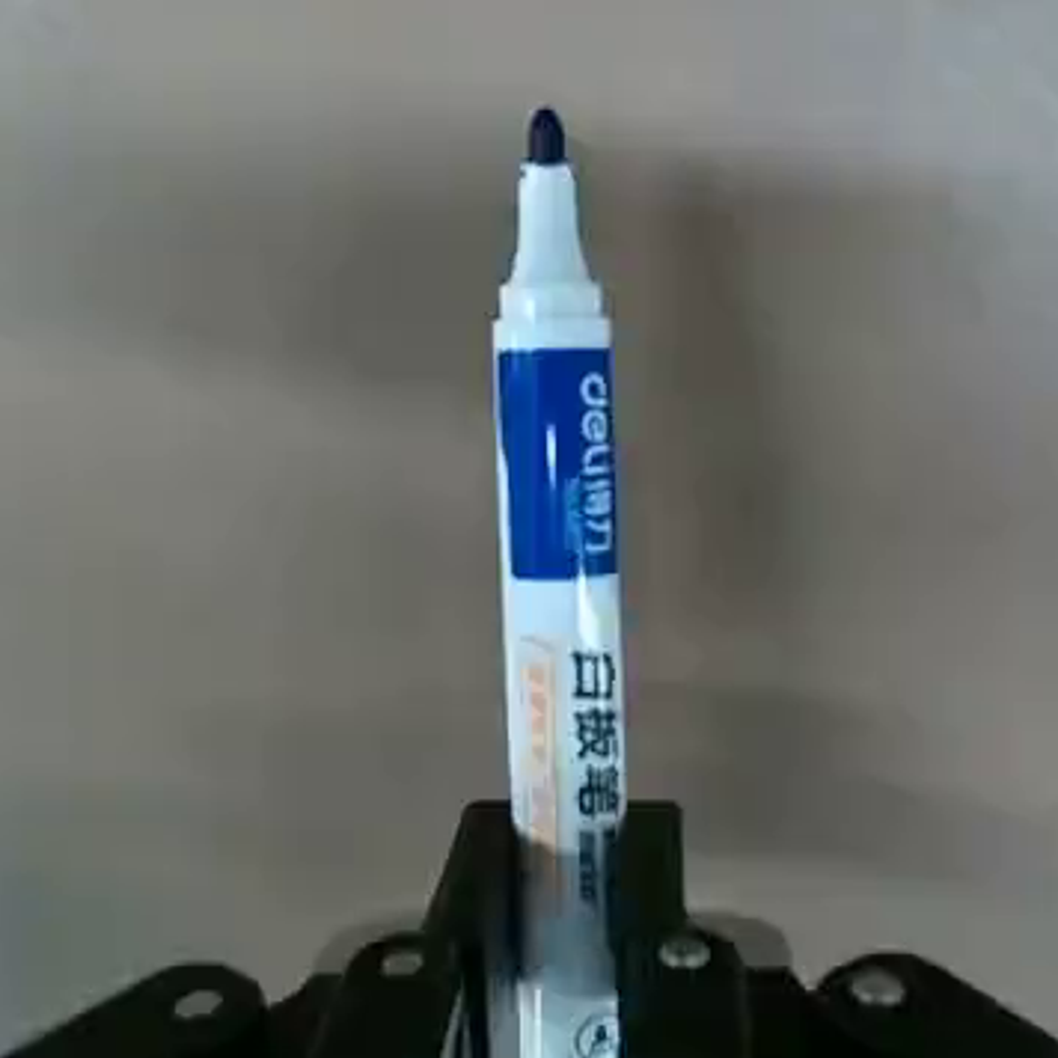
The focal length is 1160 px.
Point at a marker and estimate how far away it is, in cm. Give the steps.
Position in the image: (551, 331)
Edges: (503, 633), (619, 629)
Apparent size = sqrt((619 - 503)^2 + (633 - 629)^2) = 116 px
Real size ≈ 1.4 cm
Distance from the camera = focal length * real size / apparent size = 1160 * 1.4 / 116 = 14.0 cm
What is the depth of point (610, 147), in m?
0.163
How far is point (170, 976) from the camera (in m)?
0.106
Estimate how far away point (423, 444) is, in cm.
17.6
